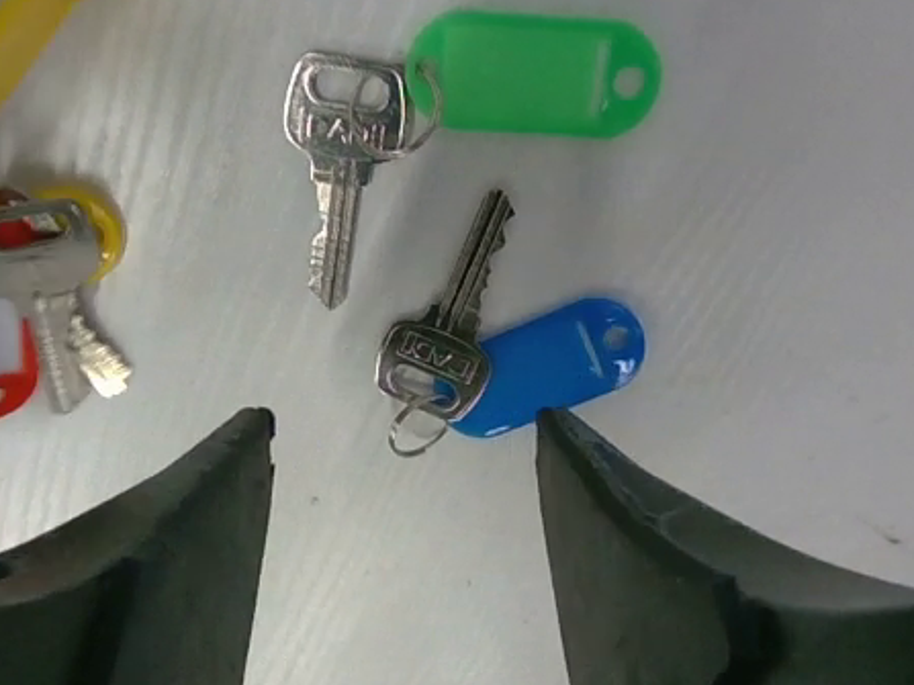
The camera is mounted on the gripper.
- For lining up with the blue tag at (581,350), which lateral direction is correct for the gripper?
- right
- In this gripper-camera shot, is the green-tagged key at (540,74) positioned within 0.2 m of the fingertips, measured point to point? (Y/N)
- Y
